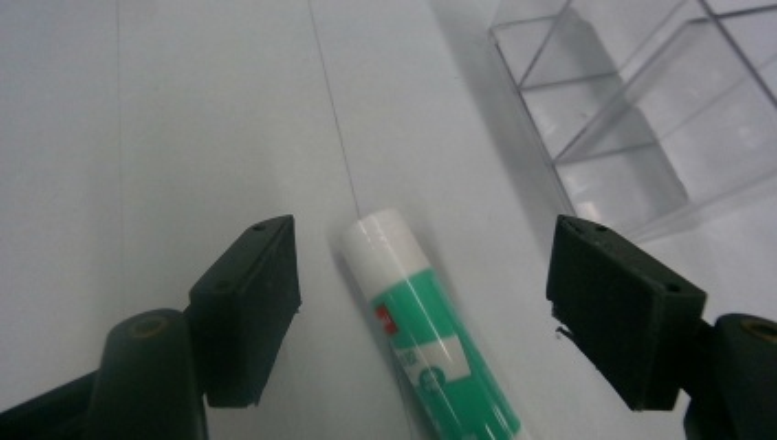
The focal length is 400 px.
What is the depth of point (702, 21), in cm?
9.7
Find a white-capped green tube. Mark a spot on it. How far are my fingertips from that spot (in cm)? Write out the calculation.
Where the fingertips would meet: pixel (419, 242), depth ≈ 11.2 cm
White-capped green tube: pixel (470, 413), depth ≈ 11.7 cm
Ahead = object depth − fingertip depth = 11.7 − 11.2 = 0.5 cm
Right of the fingertips ≈ 1.6 cm
Down from the fingertips ≈ 5.1 cm
Straight-line distance = √(ahead² + right² + down²) = √(0.5² + 1.6² + 5.1²) = 5.4 cm
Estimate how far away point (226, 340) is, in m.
0.07
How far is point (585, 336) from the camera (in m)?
0.09
